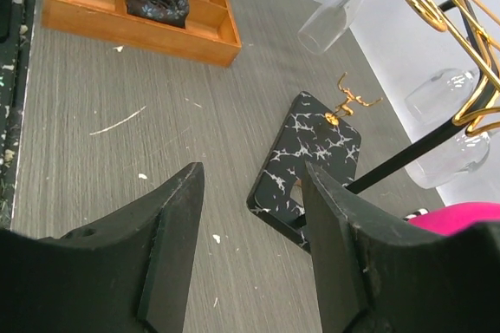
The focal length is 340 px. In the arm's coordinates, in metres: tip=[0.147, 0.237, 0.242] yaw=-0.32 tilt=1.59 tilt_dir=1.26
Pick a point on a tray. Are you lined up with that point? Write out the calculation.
Tray: pixel (81, 7)
Where the gripper would land, going straight down: (121, 295)
Offset right in the image ≈ -0.134 m
Offset up in the image ≈ 0.284 m
Image right, in the arm's axes = (cos(yaw), sin(yaw)) = (cos(-0.32), sin(-0.32)) = (0.949, -0.315)
Image up, in the arm's axes = (-sin(yaw), cos(yaw)) = (0.315, 0.949)
Move = offset right * image right + offset up * image up = -0.134 * (0.949, -0.315) + 0.284 * (0.315, 0.949) = (-0.038, 0.312) m
Goal = tip + move = (0.147, 0.237) + (-0.038, 0.312) = (0.109, 0.549) m
Length of the move = sqrt((-0.038)^2 + 0.312^2) = 0.314 m
Lined up (within 0.02 m)? 0.314 >= 0.02, so no
